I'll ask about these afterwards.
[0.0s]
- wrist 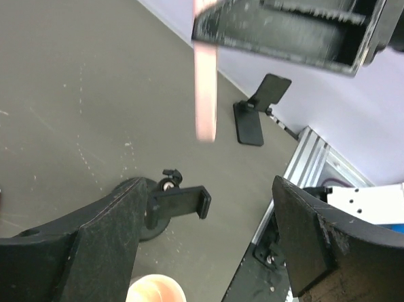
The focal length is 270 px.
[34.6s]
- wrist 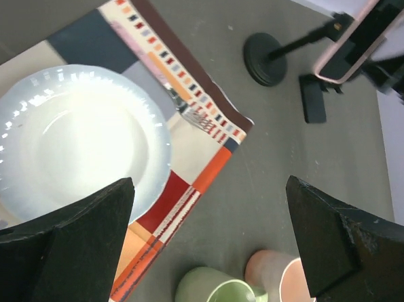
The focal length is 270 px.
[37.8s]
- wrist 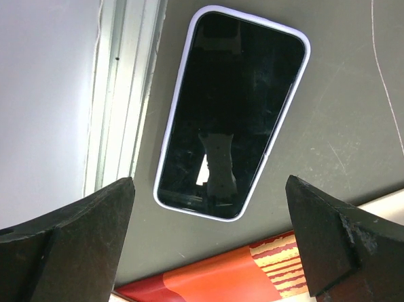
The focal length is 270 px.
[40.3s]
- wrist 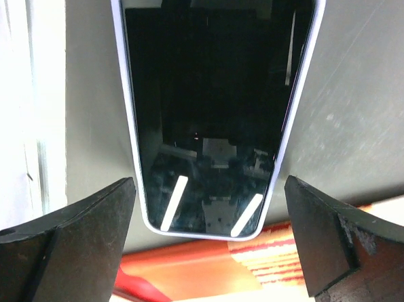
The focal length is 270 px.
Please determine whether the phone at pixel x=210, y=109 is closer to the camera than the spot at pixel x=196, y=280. yes
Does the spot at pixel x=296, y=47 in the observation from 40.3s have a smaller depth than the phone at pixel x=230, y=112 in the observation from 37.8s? yes
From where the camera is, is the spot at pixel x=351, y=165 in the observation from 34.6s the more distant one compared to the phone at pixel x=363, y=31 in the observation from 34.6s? yes
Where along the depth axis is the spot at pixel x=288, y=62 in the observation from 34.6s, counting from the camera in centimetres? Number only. 58.9
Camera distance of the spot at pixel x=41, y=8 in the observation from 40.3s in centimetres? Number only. 15.6
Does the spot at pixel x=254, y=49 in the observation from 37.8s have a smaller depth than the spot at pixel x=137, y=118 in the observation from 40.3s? no
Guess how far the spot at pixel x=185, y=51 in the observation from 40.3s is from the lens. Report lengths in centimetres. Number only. 11.0
